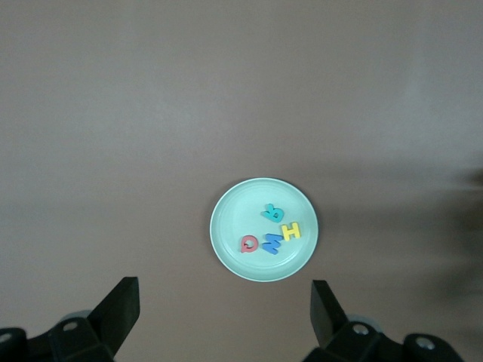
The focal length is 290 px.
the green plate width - 20 centimeters
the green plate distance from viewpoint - 56 centimeters
